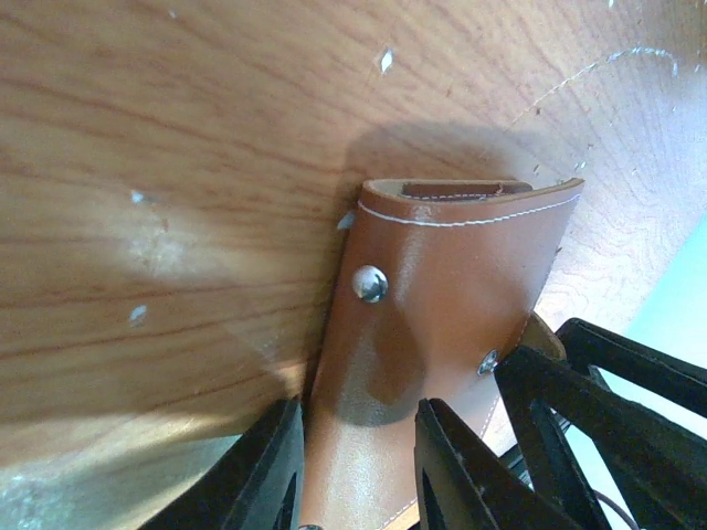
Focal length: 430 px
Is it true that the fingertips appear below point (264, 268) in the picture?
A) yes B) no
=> A
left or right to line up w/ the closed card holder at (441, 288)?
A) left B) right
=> B
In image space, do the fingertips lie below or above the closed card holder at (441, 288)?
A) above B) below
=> B
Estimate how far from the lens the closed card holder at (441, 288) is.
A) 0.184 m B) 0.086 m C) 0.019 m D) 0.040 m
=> B
